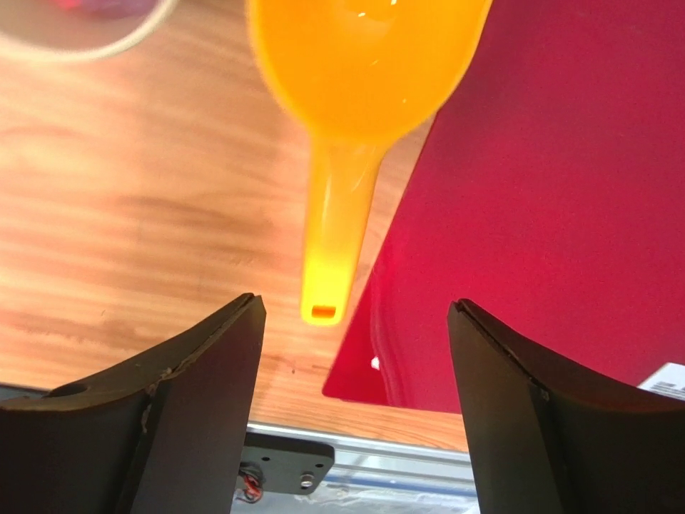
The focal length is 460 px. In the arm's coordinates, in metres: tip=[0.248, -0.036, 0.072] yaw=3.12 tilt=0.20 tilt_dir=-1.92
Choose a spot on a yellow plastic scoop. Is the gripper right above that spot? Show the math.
Yellow plastic scoop: at (364, 59)
Going straight down, the gripper lands at: (349, 244)
Error right in the image ≈ 0.005 m
Error up in the image ≈ 0.070 m
Image right, in the arm's axes = (cos(yaw), sin(yaw)) = (cos(3.12), sin(3.12)) = (-1.000, 0.022)
Image up, in the arm's axes = (-sin(yaw), cos(yaw)) = (-0.022, -1.000)
Move = error right * image right + error up * image up = 0.005 * (-1.000, 0.022) + 0.070 * (-0.022, -1.000) = (-0.007, -0.070) m
Target = tip + move = (0.248, -0.036) + (-0.007, -0.070) = (0.241, -0.106) m
Distance to move = sqrt((-0.007)^2 + (-0.070)^2) = 0.070 m
Lined up (within 0.02 m)? 0.070 >= 0.02, so no
